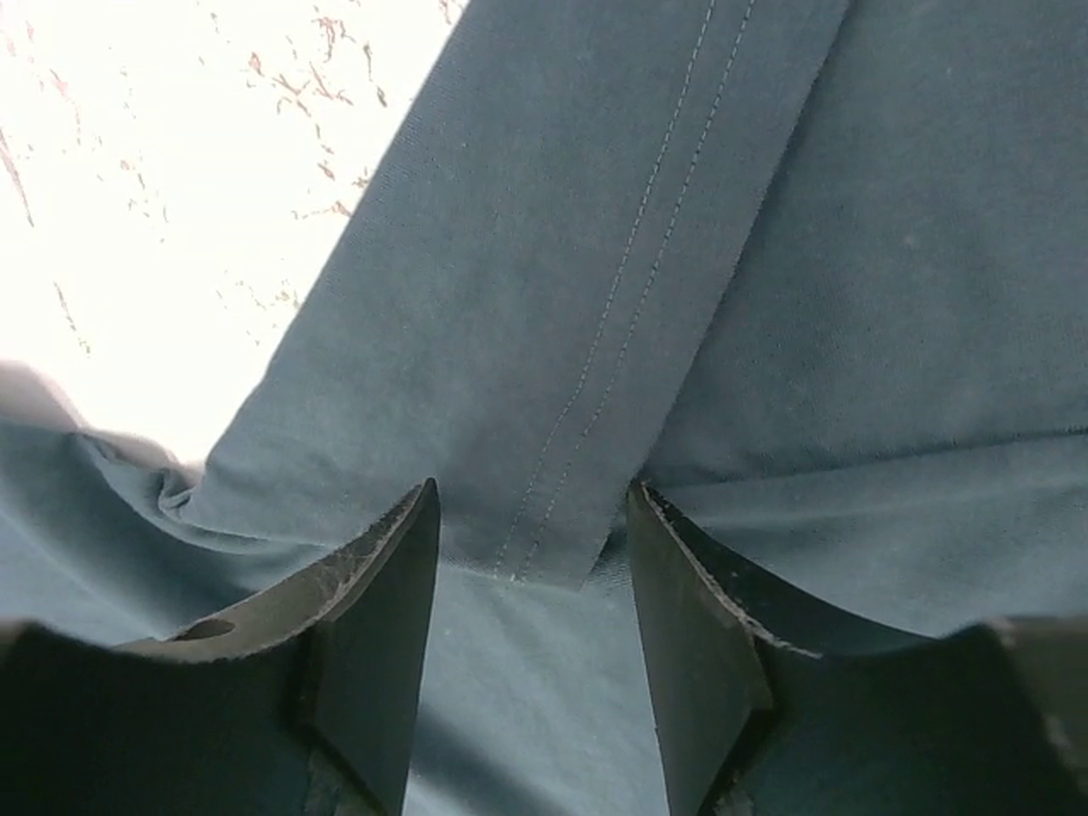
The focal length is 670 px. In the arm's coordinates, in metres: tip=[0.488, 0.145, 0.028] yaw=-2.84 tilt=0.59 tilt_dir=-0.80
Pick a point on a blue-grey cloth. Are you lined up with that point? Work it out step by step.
Blue-grey cloth: pixel (745, 255)
Spot straight below the gripper: (539, 491)
Offset right in the image ≈ 0.041 m
Offset up in the image ≈ 0.054 m
Image right, in the arm's axes = (cos(yaw), sin(yaw)) = (cos(-2.84), sin(-2.84)) = (-0.955, -0.297)
Image up, in the arm's axes = (-sin(yaw), cos(yaw)) = (0.297, -0.955)
Move = offset right × image right + offset up × image up = 0.041 × (-0.955, -0.297) + 0.054 × (0.297, -0.955) = (-0.023, -0.064) m
Goal = tip + move = (0.488, 0.145) + (-0.023, -0.064) = (0.465, 0.081) m
Length of the move = √((-0.023)² + (-0.064)²) = 0.068 m
Lined up (within 0.02 m)? 0.068 ≥ 0.02, so no
